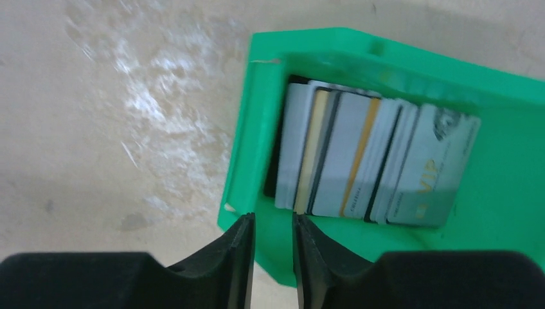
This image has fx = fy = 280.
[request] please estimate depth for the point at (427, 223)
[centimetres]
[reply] About 20.7 centimetres.
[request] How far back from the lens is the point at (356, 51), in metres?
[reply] About 0.115 metres.
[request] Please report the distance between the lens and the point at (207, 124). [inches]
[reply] About 7.8 inches.
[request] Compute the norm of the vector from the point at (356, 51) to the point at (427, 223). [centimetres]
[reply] About 15.3 centimetres.
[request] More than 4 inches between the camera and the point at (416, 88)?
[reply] Yes.
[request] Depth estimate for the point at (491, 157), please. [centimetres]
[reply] About 18.6 centimetres.
